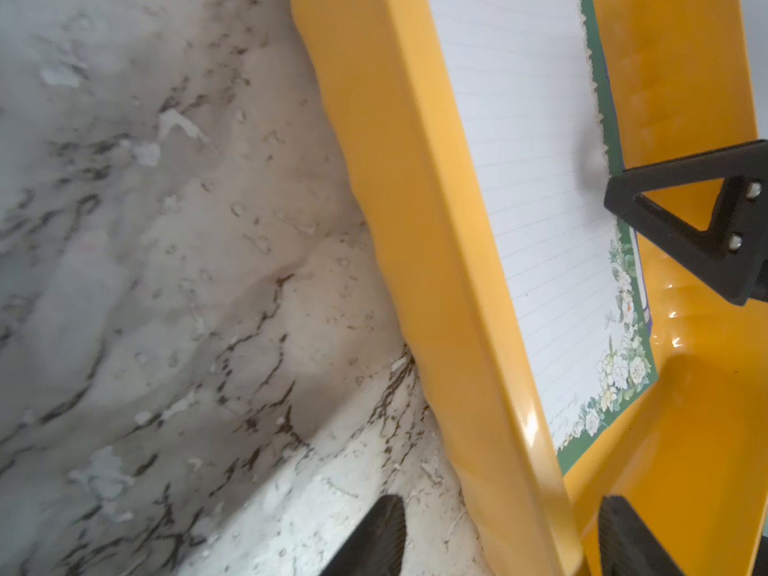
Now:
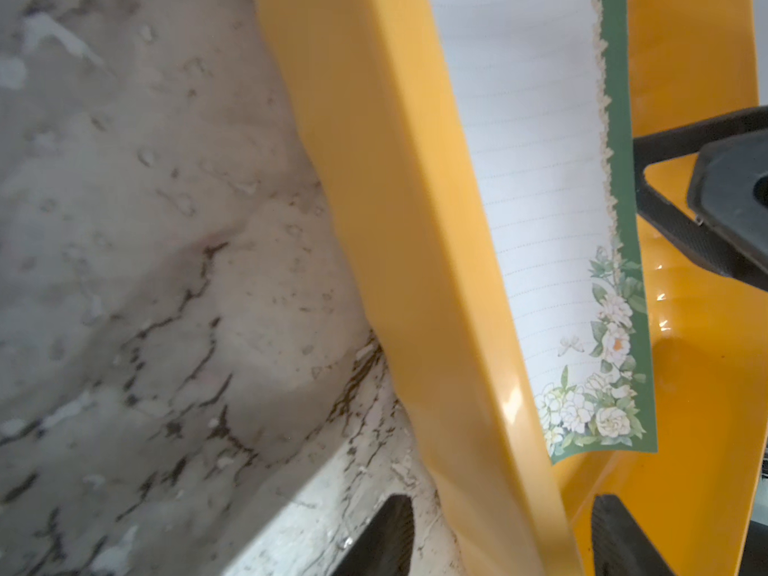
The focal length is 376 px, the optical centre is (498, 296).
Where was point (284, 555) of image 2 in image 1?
[333, 536]
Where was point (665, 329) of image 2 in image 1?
[677, 346]
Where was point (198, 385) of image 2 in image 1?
[269, 389]
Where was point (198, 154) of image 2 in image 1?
[273, 204]
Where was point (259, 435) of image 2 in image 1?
[314, 433]
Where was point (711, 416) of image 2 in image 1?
[724, 430]
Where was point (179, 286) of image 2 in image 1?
[258, 309]
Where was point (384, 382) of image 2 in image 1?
[415, 390]
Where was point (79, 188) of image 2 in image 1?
[191, 235]
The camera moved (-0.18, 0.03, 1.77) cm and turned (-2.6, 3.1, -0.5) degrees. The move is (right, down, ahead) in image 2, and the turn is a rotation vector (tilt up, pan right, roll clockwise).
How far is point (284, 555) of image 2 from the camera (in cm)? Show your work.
In image 1: (333, 536)
Lens distortion: small, but non-square pixels can throw off triangulation
Estimated depth ≈ 9.8 cm
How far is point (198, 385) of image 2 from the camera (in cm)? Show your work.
In image 1: (269, 389)
Lens distortion: small
With the camera's turn undone = (269, 389) rotated by (2.6, -3.1, 0.5) degrees = (242, 372)
Shift in x = 242 - 198 = 44 px
Pixels from centre = 242 - 498 = -256 px
Depth = (focal length · move right - pixels from centre · move ahead) / shift = (376 · (-0.18) - (-256) · 1.77) / 44 = (-67.68 - (-453.12)) / 44 = 385.44 / 44 = 8.8 cm
